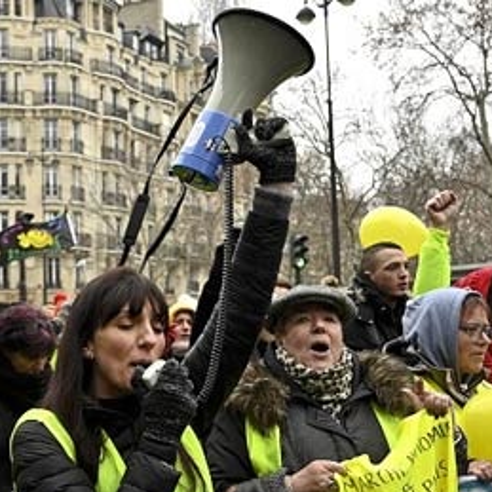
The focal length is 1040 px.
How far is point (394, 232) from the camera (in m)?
5.906
